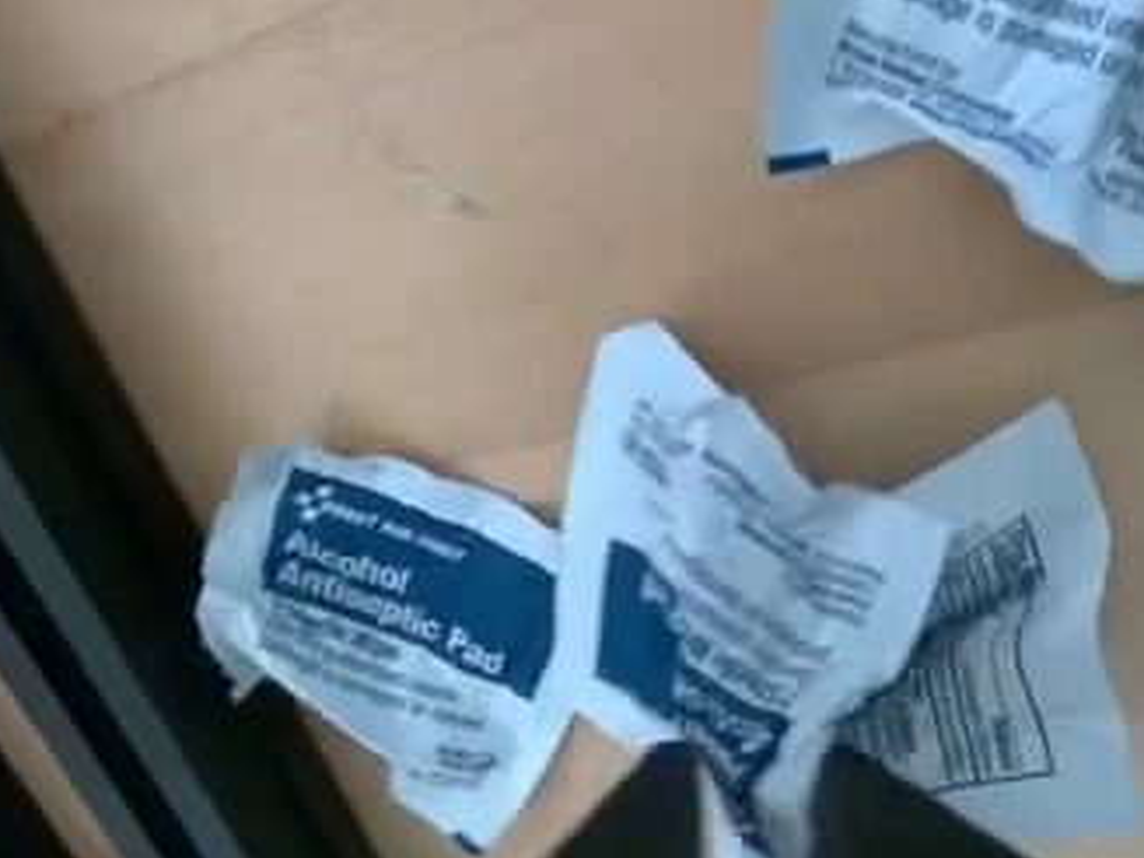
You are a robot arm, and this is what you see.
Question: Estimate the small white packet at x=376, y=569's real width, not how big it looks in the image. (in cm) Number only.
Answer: 4.7

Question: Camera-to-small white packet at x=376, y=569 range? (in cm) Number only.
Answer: 12.8

